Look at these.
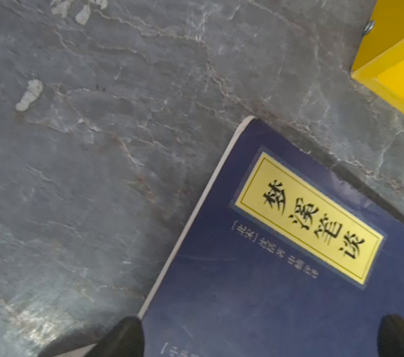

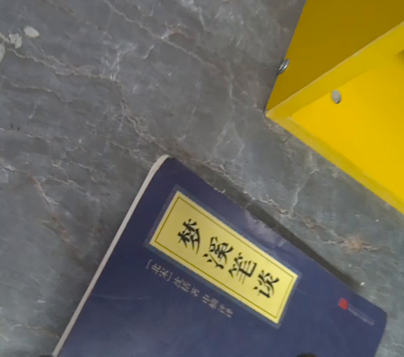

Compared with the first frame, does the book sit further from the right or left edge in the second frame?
right
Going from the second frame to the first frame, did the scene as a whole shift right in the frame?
yes
